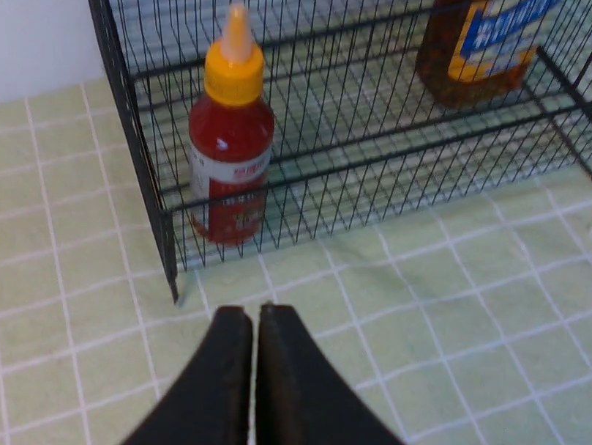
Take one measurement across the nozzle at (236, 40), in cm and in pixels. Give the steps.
Real span ≈ 3.1 cm
Opposite edges: (235, 64), (239, 3)
Span in pixels = √((239 - 235)² + (64 - 3)²) = 61 px
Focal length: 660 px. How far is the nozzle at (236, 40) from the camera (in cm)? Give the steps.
Distance from the camera = focal length · real span / span in pixels = 660 · 3.1 / 61 = 33.5 cm
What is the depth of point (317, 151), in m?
0.546
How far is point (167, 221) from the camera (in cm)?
40.5
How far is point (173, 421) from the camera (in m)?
0.078
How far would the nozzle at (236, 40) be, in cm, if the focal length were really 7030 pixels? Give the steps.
Distance from the camera = focal length · real span / span in pixels = 7030 · 3.1 / 61 = 357.3 cm
